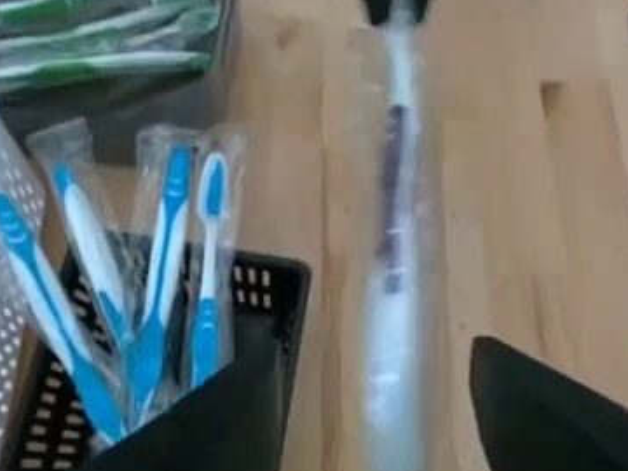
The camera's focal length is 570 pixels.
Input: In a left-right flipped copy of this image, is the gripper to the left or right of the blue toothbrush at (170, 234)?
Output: Left
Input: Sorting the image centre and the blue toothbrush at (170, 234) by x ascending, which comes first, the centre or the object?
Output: The object
